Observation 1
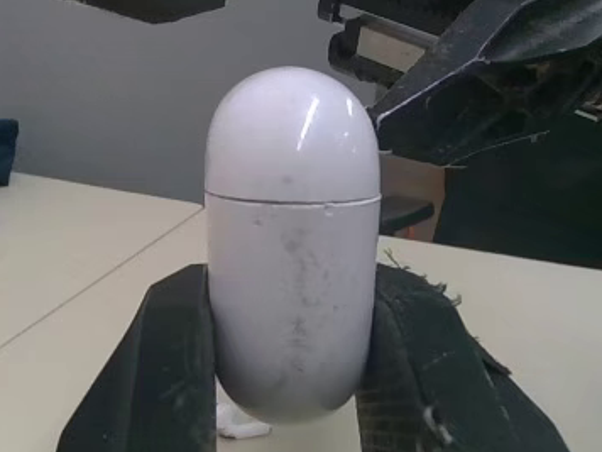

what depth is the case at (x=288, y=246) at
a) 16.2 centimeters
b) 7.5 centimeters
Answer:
b) 7.5 centimeters
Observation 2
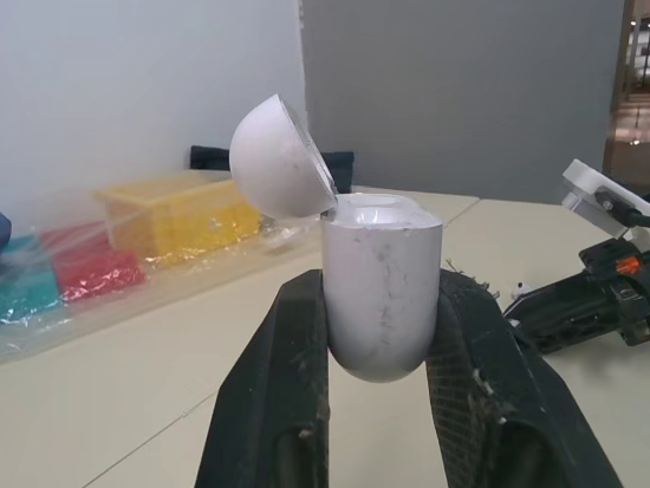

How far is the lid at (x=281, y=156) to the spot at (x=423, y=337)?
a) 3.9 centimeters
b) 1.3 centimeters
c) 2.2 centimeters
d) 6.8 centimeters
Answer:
a) 3.9 centimeters
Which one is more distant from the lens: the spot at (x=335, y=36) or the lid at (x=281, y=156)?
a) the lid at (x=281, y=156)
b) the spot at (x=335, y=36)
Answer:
b) the spot at (x=335, y=36)
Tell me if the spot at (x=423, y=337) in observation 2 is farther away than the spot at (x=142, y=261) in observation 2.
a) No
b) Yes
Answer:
a) No
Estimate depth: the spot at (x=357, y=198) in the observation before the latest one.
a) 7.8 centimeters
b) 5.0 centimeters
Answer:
a) 7.8 centimeters
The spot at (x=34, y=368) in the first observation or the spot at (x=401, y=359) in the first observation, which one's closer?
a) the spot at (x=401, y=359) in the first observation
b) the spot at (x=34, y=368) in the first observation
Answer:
a) the spot at (x=401, y=359) in the first observation
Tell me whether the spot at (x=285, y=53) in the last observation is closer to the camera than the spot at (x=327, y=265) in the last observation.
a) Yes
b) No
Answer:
b) No
